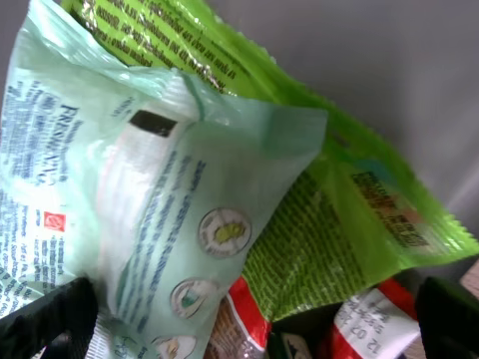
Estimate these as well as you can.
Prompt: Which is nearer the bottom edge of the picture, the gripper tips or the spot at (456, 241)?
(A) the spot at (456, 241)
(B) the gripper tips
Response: B

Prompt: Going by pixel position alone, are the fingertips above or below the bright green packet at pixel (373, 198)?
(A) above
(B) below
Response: B

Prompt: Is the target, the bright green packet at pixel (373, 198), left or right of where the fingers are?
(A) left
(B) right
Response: B

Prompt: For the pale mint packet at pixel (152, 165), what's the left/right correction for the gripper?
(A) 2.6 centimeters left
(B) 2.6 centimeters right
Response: A

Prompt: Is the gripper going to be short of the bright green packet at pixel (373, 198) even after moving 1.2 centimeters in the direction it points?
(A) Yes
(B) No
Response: A

